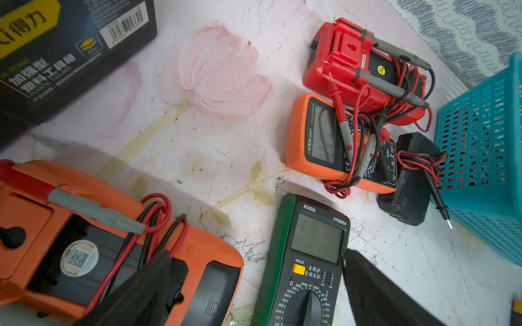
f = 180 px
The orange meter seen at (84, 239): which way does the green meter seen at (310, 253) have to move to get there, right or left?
left
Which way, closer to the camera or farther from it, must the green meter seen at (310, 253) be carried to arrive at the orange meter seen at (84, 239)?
closer
